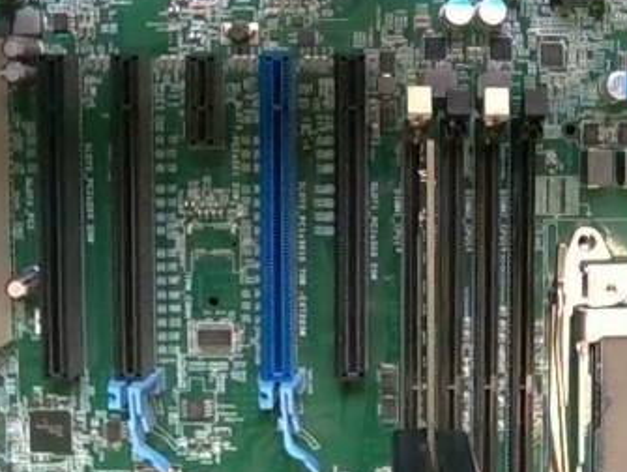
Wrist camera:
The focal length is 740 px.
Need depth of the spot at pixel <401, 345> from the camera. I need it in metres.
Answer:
Along the camera's viewing axis, the spot at pixel <401, 345> is 0.215 m out.
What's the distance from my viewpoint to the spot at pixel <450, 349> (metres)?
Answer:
The scene depth at the spot at pixel <450, 349> is 0.213 m.
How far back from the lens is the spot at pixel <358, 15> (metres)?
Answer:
Along the camera's viewing axis, the spot at pixel <358, 15> is 0.206 m out.
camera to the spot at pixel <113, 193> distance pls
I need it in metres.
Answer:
The estimated depth of the spot at pixel <113, 193> from the camera is 0.214 m.
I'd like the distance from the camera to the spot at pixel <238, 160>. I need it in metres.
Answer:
In this image, the depth of the spot at pixel <238, 160> is roughly 0.213 m.
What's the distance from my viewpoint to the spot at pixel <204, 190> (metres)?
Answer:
The spot at pixel <204, 190> is at a depth of 0.214 m.
